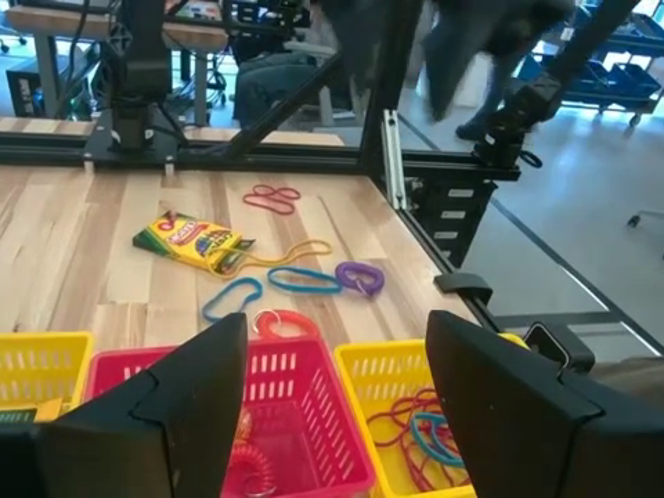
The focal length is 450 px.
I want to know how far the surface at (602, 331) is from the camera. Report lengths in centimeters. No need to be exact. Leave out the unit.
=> 188
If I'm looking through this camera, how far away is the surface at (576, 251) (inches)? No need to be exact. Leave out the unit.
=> 96
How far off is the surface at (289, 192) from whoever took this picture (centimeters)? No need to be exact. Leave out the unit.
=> 63
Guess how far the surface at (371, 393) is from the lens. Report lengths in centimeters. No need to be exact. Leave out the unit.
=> 34
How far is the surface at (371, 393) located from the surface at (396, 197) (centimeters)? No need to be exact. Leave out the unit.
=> 37
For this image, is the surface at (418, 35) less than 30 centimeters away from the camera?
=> nope
